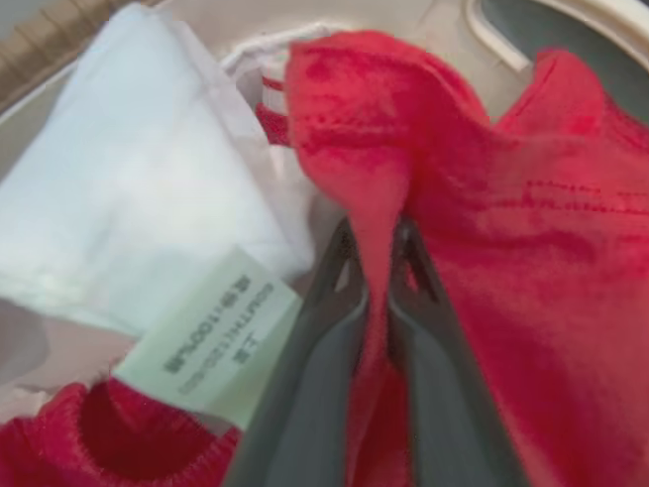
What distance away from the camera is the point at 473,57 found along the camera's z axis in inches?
6.10

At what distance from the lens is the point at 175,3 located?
0.15 metres

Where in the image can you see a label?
[212,341]

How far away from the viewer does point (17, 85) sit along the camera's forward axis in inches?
5.34

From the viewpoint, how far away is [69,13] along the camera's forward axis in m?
0.13

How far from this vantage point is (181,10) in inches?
5.91

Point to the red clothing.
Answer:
(561, 258)

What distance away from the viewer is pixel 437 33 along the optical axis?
158mm
